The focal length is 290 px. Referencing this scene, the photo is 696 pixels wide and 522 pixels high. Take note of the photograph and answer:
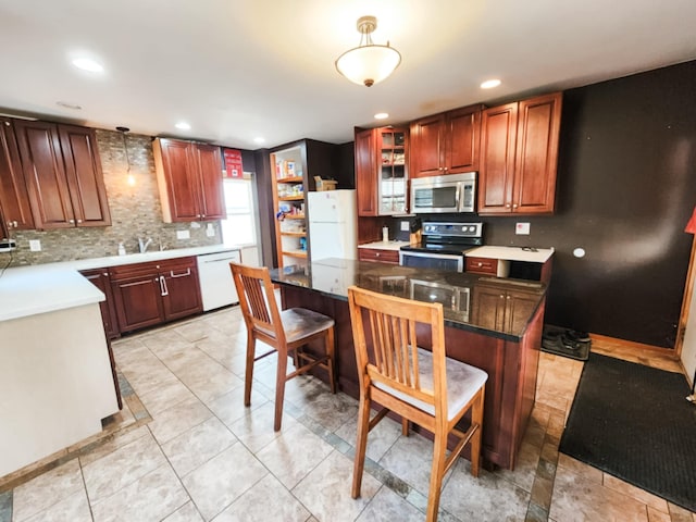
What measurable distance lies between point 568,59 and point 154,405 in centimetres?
391

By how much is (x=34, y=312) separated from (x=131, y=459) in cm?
97

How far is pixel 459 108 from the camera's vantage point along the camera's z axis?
3113 mm

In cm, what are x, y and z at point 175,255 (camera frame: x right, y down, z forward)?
(-211, -7, 360)

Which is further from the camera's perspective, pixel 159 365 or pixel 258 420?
pixel 159 365

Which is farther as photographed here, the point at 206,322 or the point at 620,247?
the point at 206,322

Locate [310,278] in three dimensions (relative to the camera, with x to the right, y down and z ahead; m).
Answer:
(-0.26, 0.12, 2.04)

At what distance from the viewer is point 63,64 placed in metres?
1.97

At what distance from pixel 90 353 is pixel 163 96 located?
84.0 inches

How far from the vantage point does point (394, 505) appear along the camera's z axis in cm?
134

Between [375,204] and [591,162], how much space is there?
220cm

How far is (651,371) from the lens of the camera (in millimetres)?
2348

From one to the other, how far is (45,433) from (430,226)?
147 inches

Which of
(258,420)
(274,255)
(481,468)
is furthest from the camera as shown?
(274,255)

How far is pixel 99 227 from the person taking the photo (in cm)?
347

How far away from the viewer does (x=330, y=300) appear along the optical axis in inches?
83.0

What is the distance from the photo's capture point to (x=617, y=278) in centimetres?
274

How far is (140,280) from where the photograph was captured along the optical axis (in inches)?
131

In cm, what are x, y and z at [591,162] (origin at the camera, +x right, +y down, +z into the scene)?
(226, -92, 274)

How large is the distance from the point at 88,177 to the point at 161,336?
6.30 feet

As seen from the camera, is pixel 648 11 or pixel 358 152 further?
pixel 358 152

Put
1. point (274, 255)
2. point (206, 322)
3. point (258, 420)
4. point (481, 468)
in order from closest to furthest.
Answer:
1. point (481, 468)
2. point (258, 420)
3. point (206, 322)
4. point (274, 255)

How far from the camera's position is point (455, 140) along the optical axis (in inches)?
125
